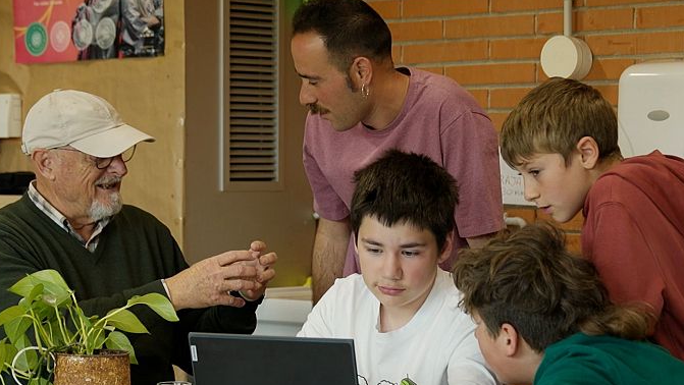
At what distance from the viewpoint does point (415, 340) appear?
2.29 meters

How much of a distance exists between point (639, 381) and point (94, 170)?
1568 millimetres

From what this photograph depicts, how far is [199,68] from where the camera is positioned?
4224 millimetres

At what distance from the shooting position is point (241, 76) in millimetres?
4351

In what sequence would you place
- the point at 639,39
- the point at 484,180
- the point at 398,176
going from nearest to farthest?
the point at 398,176 < the point at 484,180 < the point at 639,39

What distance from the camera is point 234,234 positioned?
436 centimetres

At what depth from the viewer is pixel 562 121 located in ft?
7.08

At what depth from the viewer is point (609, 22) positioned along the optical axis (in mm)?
4044

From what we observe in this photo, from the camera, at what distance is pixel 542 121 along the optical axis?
2.17 meters

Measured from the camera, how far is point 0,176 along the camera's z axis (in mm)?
4405

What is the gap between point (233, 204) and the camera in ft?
14.2

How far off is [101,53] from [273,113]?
655 mm

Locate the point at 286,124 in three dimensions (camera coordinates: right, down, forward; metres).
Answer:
(-0.20, -0.25, 4.49)

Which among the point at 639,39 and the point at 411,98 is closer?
the point at 411,98

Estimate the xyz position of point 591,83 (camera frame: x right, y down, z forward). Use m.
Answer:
(0.83, -0.36, 4.06)

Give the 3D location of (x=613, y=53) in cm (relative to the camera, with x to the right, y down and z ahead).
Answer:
(89, -46, 403)

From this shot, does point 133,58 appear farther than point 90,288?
Yes

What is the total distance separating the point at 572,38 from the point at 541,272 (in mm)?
2193

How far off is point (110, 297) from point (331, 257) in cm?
81

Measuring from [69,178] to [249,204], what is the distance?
155cm

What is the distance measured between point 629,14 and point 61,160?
202cm

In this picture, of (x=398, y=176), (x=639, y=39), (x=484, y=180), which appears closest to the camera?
(x=398, y=176)

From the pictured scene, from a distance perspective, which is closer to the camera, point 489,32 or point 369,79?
point 369,79
